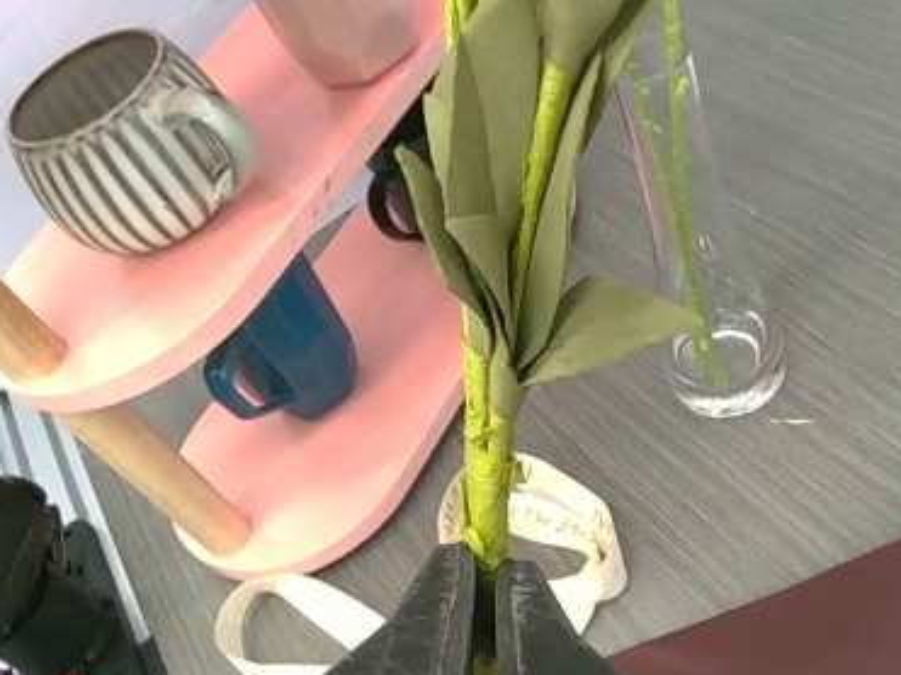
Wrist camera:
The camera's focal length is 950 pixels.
- With a barrier placed midway between the striped mug @ <134, 149> and the vase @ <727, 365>, which side of it in the image, right or left, would the arm reach to grab the striped mug @ <134, 149>?
1: left
2: right
- 1
- Turn the photo upside down with a half-turn. Is the striped mug @ <134, 149> then to the left or right of the vase?
1: right
2: left
- 1
- In a horizontally flipped print of this photo, which half, right or left, should you tell a friend to check for the blue mug @ <290, 360>?
1: right
2: left
- 1
